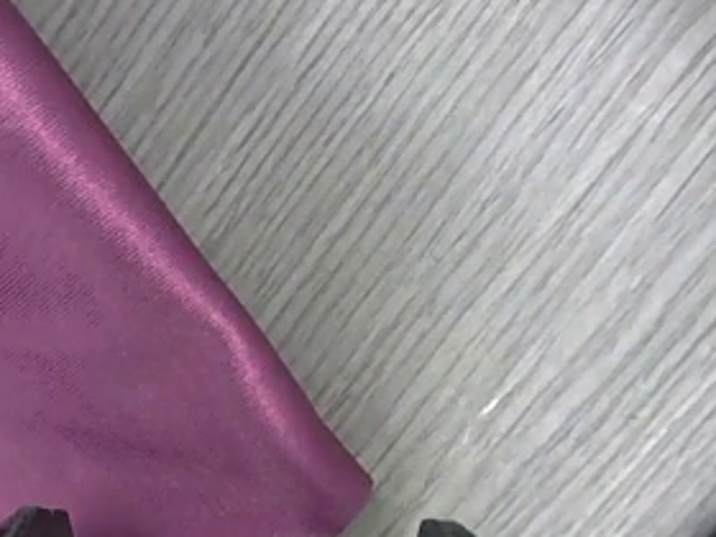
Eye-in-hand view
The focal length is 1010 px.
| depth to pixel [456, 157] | 15.8 centimetres |
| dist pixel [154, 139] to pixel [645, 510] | 10.0 centimetres |
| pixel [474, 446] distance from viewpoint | 16.4 centimetres |
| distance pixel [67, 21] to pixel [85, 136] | 1.6 centimetres |
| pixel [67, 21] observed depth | 14.9 centimetres |
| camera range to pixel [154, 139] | 15.3 centimetres |
